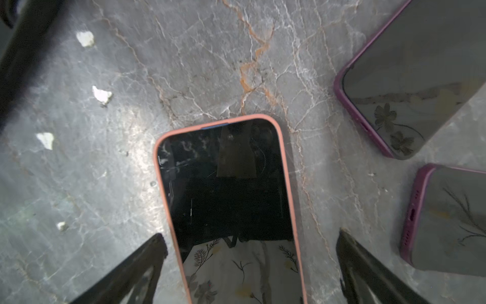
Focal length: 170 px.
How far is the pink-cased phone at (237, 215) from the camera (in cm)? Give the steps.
Physical span ≈ 7.6 cm
Endpoints: (169, 226), (294, 207)
Span in the image = √((294 − 169)² + (226 − 207)²) = 126 px
Distance = focal length × physical span ÷ span in the image = 170 × 7.6 ÷ 126 = 10.3 cm
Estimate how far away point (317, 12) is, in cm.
10.6
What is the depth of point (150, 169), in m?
0.107
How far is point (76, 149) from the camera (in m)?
0.102
